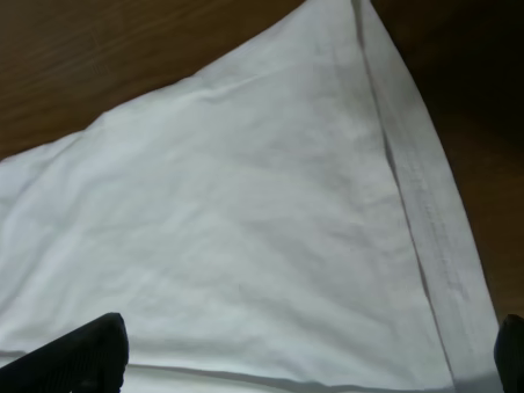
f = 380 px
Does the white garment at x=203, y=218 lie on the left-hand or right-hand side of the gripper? Left
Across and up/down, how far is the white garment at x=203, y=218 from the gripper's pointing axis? 2.8 in left and 1.6 in down
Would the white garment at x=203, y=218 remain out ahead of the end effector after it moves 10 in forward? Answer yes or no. No
